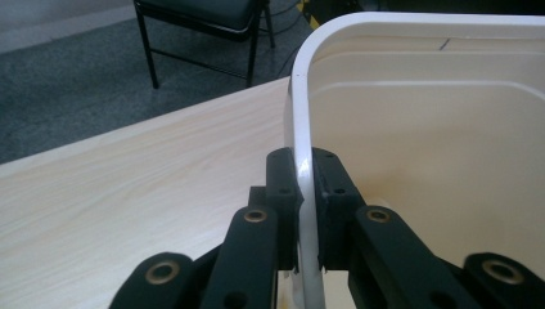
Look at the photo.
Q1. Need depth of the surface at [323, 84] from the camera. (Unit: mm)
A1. 163 millimeters

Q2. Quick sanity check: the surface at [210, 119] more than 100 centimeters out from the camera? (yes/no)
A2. no

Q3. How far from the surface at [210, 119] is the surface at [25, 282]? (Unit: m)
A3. 0.315 meters

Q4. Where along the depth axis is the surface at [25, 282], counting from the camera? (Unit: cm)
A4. 33.7 centimeters

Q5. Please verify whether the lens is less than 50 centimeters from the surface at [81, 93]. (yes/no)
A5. no

